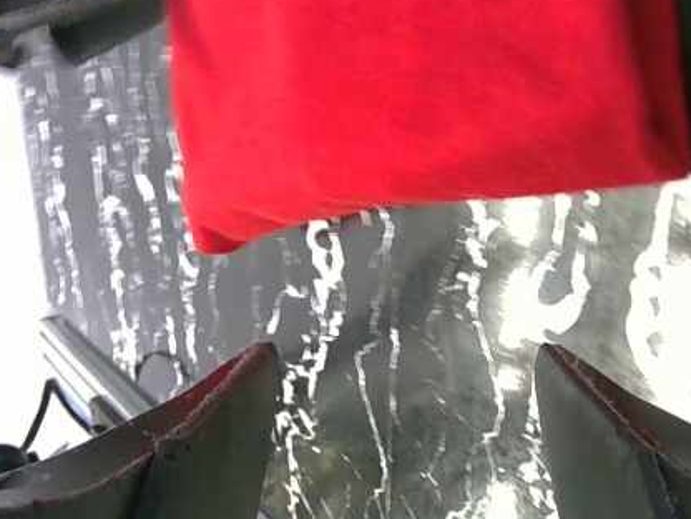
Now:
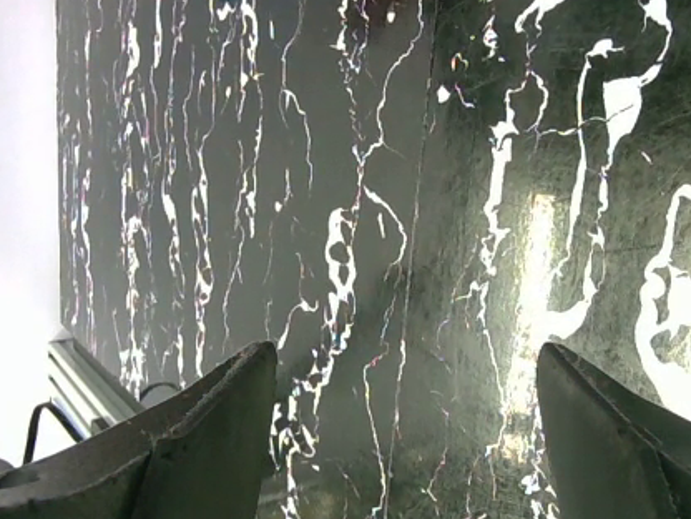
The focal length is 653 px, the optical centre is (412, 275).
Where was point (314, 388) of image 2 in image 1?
[308, 373]
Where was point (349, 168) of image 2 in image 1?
hidden
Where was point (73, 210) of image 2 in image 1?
[46, 188]
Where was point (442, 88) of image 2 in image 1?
hidden
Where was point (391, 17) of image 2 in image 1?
out of view
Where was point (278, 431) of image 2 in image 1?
[275, 414]
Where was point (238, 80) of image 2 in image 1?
hidden
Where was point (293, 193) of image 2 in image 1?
hidden
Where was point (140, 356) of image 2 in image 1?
[131, 337]
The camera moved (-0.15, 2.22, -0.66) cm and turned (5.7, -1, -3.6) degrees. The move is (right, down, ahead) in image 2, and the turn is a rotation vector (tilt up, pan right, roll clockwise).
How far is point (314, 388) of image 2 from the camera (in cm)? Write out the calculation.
In image 1: (308, 373)
Lens distortion: small
Corrected for the turn = (308, 373) rotated by (-5.7, 1, 3.6) degrees = (310, 434)
Shift in y = 434 - 388 = 46 px
Pixels from centre = 434 - 275 = 159 px
Depth = (focal length · move down - pixels from centre · move ahead) / shift = (653 · 2.22 - 159 · (-0.66)) / 46 = (1449.66 - (-104.94)) / 46 = 1554.6 / 46 = 33.8 cm
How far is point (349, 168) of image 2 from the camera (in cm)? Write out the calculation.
In image 1: hidden, so can't triangulate
Depth ≈ 30.6 cm
